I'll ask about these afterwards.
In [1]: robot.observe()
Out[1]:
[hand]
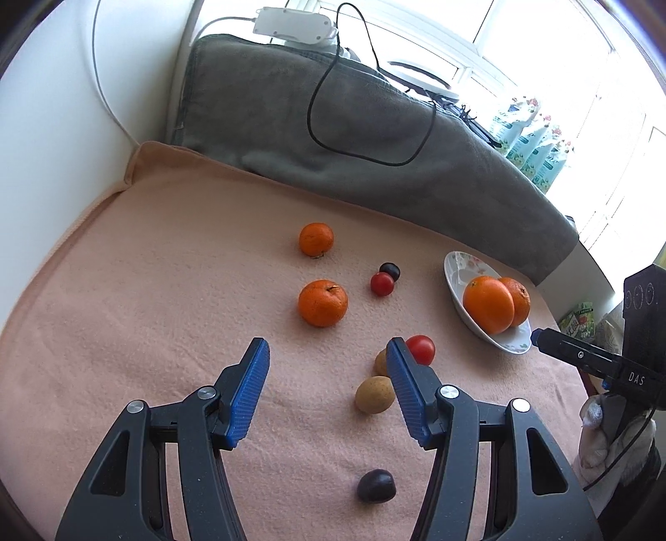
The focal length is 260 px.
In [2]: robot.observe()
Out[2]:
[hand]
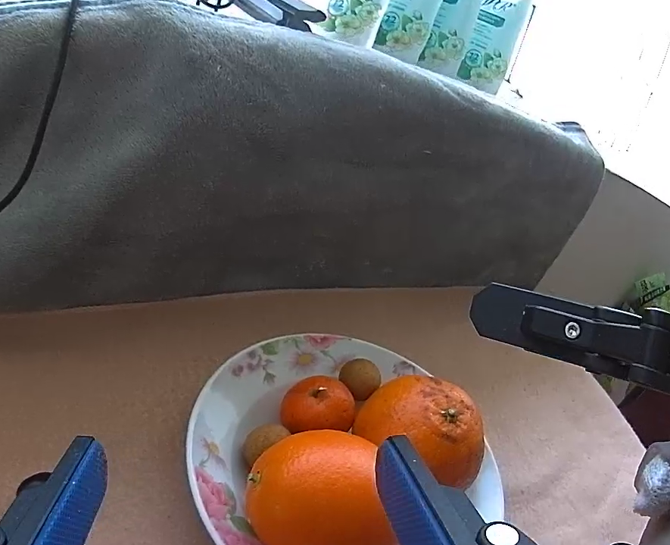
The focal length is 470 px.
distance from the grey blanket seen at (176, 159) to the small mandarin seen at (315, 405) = 14.7 cm
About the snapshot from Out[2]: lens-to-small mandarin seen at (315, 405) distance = 23.9 cm
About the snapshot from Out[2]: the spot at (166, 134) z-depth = 21.6 cm
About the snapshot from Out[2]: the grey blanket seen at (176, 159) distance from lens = 22.4 cm
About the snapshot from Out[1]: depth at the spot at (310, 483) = 12.0 cm
